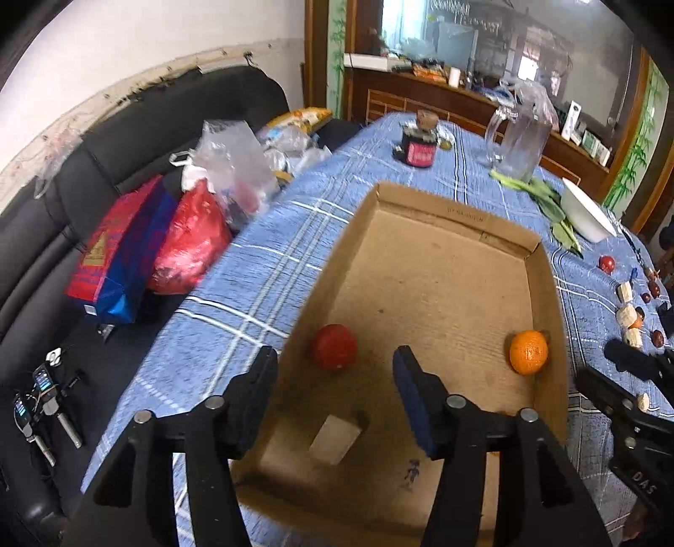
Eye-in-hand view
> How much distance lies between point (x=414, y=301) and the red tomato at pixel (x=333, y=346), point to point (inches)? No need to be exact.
3 inches
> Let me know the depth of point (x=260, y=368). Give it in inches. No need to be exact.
4 inches
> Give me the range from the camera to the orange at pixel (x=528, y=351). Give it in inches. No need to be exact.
6 inches
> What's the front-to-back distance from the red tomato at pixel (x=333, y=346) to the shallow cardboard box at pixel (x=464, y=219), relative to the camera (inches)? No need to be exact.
4 inches
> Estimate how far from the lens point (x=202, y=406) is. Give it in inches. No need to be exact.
3 inches
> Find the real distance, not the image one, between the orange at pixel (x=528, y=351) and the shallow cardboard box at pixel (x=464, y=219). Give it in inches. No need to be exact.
6 inches
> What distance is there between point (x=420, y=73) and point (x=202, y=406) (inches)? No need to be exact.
45 inches
